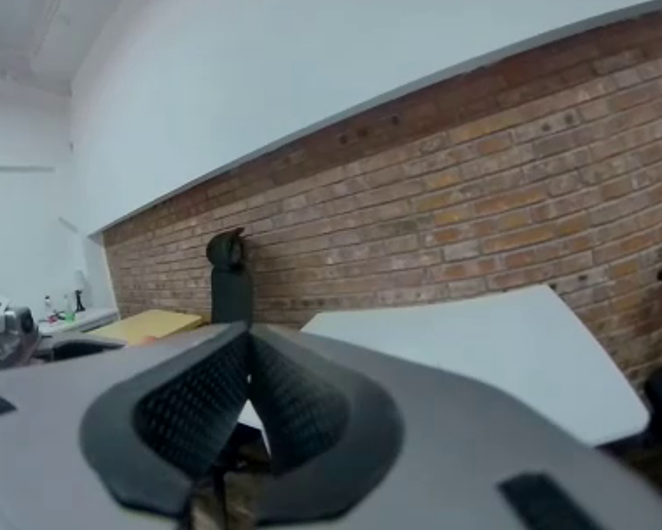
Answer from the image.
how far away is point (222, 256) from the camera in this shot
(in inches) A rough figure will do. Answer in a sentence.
From the lens, point (222, 256) is about 37 in away.
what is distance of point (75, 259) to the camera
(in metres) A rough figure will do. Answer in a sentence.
From where the picture was taken, point (75, 259) is about 1.56 m away.
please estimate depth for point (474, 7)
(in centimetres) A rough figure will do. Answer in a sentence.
Point (474, 7) has a depth from the camera of 49 cm.
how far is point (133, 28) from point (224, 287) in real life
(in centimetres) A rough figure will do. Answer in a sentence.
From point (224, 287) to point (133, 28) it is 171 cm.
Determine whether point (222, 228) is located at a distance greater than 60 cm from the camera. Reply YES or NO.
YES.
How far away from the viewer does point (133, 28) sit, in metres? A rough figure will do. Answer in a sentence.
The distance between the lens and point (133, 28) is 0.91 m.
